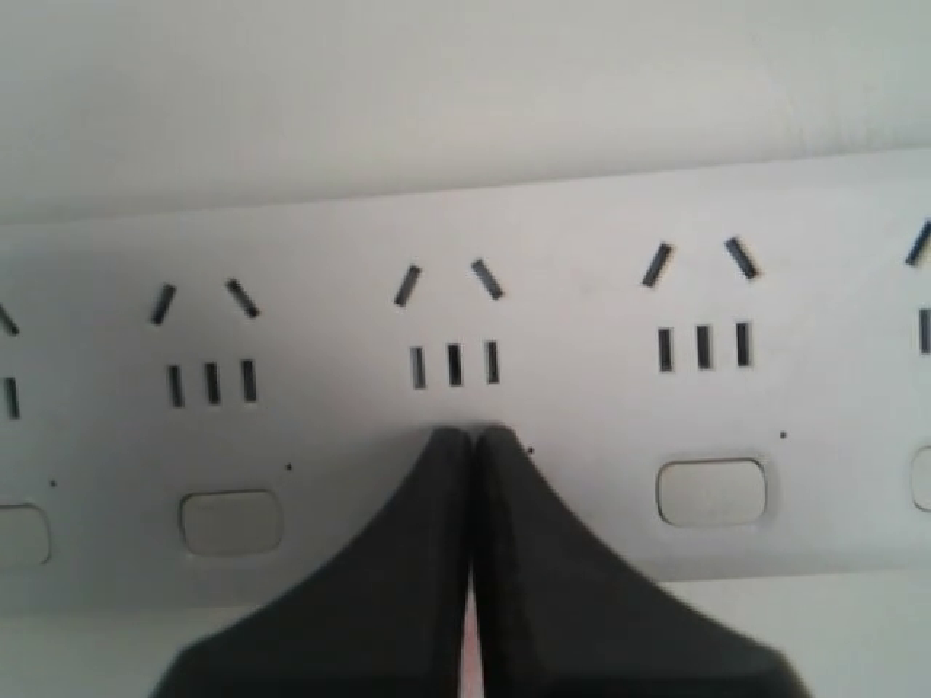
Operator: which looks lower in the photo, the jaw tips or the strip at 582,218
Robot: The jaw tips
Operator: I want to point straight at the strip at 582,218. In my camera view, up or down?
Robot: Up
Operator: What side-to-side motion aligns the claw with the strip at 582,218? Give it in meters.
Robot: Right: 0.018 m
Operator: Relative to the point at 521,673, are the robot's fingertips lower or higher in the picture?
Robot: Higher
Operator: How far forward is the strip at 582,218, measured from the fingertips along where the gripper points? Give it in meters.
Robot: Approx. 0.013 m
